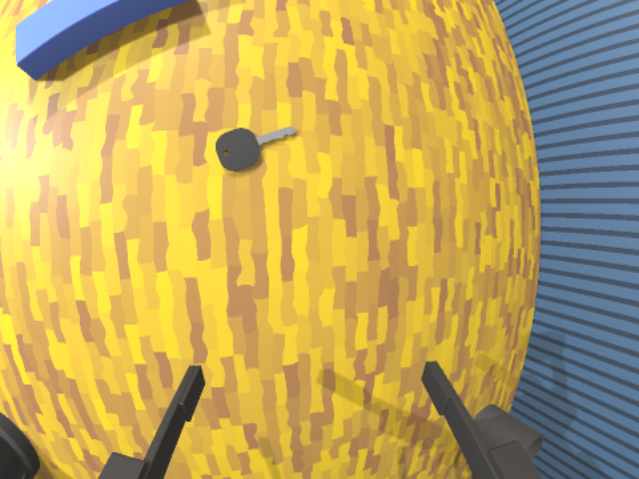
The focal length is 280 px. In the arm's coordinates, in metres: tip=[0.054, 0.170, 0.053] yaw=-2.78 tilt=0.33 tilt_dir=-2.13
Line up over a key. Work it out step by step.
Key: pixel (245, 147)
Going straight down, the gripper lands at: (283, 327)
Offset right in the image ≈ -0.025 m
Offset up in the image ≈ 0.123 m
Image right, in the arm's axes = (cos(yaw), sin(yaw)) = (cos(-2.78), sin(-2.78)) = (-0.935, -0.354)
Image up, in the arm's axes = (-sin(yaw), cos(yaw)) = (0.354, -0.935)
Move = offset right × image right + offset up × image up = -0.025 × (-0.935, -0.354) + 0.123 × (0.354, -0.935) = (0.067, -0.106) m
Goal = tip + move = (0.054, 0.170) + (0.067, -0.106) = (0.121, 0.064) m
Distance to move = √(0.067² + (-0.106)²) = 0.125 m
Lined up before the move (within 0.02 m)? 0.125 ≥ 0.02, so no
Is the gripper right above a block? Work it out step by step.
Block: pixel (112, 16)
Going straight down, the gripper lands at: (283, 327)
Offset right in the image ≈ -0.132 m
Offset up in the image ≈ 0.233 m
Image right, in the arm's axes = (cos(yaw), sin(yaw)) = (cos(-2.78), sin(-2.78)) = (-0.935, -0.354)
Image up, in the arm's axes = (-sin(yaw), cos(yaw)) = (0.354, -0.935)
Move = offset right × image right + offset up × image up = -0.132 × (-0.935, -0.354) + 0.233 × (0.354, -0.935) = (0.206, -0.171) m
Goal = tip + move = (0.054, 0.170) + (0.206, -0.171) = (0.260, -0.001) m
Distance to move = √(0.206² + (-0.171)²) = 0.268 m
Lined up (within 0.02 m)? 0.268 ≥ 0.02, so no
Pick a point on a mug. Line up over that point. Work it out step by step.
Mug: pixel (506, 430)
Going straight down, the gripper lands at: (283, 327)
Offset right in the image ≈ 0.251 m
Offset up in the image ≈ -0.158 m
Image right, in the arm's axes = (cos(yaw), sin(yaw)) = (cos(-2.78), sin(-2.78)) = (-0.935, -0.354)
Image up, in the arm's axes = (-sin(yaw), cos(yaw)) = (0.354, -0.935)
Move = offset right × image right + offset up × image up = 0.251 × (-0.935, -0.354) + (-0.158) × (0.354, -0.935) = (-0.291, 0.059) m
Goal = tip + move = (0.054, 0.170) + (-0.291, 0.059) = (-0.237, 0.229) m
Distance to move = √((-0.291)² + 0.059²) = 0.297 m
Lined up before the move (within 0.02 m)? 0.297 ≥ 0.02, so no
